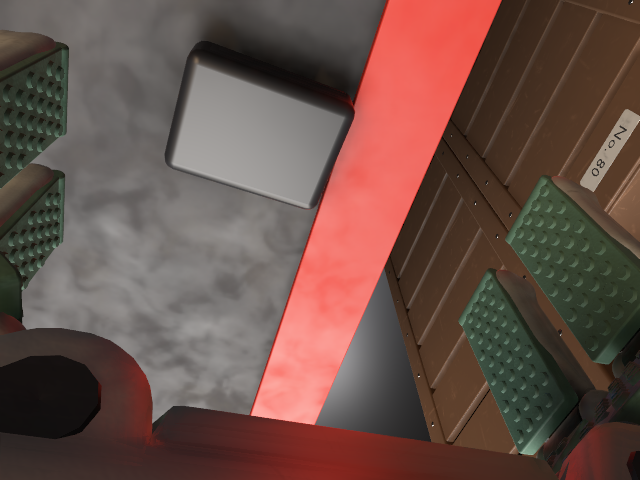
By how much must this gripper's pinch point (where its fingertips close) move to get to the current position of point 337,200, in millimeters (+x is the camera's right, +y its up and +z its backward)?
(15, 13, -151)

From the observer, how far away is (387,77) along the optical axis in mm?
244

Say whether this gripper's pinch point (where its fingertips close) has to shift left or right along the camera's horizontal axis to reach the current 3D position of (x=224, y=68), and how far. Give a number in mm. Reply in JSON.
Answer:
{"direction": "left", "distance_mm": 36}

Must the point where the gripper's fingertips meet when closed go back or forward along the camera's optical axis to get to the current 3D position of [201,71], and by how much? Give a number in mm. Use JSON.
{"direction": "forward", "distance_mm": 90}

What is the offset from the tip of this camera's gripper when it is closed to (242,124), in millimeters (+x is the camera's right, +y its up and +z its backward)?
(-30, 45, -104)

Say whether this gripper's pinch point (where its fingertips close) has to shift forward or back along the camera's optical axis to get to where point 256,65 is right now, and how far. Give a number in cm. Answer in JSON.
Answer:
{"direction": "forward", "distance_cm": 10.0}

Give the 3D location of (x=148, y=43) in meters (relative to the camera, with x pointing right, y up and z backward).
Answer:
(-0.081, 0.093, -0.237)

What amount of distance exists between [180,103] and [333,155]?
0.074 m

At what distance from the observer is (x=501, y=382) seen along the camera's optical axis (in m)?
0.125

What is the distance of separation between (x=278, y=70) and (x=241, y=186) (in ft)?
0.190

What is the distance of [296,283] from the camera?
0.309 m

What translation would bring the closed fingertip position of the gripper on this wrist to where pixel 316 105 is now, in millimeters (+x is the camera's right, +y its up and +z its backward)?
(4, 53, -101)

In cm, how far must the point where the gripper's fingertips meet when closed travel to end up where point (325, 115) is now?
11.5

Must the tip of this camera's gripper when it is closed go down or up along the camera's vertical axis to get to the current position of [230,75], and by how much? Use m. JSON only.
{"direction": "up", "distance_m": 0.063}

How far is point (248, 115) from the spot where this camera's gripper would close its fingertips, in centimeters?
11.6

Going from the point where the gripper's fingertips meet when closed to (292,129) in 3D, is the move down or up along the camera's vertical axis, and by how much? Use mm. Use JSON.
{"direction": "up", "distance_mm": 43}

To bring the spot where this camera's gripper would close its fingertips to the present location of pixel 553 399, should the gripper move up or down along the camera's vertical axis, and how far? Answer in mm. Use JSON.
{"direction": "down", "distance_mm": 42}

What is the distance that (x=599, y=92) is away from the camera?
45.3cm

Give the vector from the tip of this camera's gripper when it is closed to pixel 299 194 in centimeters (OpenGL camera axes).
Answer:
(-0.5, 1.4, -12.5)
